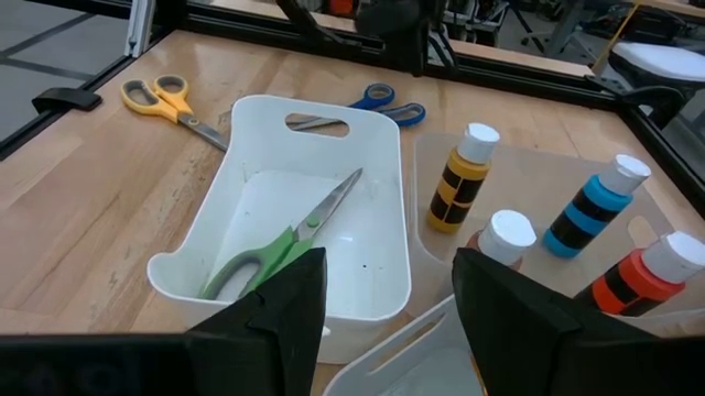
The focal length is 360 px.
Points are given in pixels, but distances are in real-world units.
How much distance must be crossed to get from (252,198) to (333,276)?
0.106 meters

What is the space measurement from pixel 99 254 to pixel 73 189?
0.082 meters

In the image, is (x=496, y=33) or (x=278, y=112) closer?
(x=278, y=112)

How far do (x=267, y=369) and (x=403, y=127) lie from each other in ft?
1.375

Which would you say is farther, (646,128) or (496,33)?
(496,33)

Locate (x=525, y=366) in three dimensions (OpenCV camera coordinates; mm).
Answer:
(33, 32, 69)

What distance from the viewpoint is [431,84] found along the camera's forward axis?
54.7cm

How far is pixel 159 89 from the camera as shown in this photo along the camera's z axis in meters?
0.408

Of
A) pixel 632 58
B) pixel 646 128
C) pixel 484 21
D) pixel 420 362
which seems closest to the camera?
pixel 420 362

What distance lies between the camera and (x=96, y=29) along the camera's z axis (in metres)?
2.213

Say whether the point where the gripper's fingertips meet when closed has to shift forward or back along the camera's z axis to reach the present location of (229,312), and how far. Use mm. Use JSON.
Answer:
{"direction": "back", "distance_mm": 44}

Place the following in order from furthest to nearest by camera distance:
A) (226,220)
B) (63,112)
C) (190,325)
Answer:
(63,112) > (226,220) > (190,325)

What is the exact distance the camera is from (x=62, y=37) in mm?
2072

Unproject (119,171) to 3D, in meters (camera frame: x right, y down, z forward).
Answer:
(-0.218, -0.027, 0.328)

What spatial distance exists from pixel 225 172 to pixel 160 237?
0.076 metres

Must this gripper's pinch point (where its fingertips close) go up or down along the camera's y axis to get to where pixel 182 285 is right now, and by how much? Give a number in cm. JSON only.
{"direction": "down", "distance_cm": 3.3}

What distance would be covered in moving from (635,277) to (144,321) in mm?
322

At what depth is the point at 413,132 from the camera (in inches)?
17.58

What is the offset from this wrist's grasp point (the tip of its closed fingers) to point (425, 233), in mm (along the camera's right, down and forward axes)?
(55, 12, 218)

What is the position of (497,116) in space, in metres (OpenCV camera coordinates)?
(0.203, -0.120, 0.506)

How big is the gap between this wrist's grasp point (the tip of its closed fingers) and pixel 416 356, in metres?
0.143

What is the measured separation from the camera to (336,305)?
0.853 feet

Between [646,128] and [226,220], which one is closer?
[226,220]

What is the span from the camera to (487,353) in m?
0.084

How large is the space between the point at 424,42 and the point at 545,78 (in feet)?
0.914

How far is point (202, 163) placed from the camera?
13.81 inches

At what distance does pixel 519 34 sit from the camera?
3171 millimetres
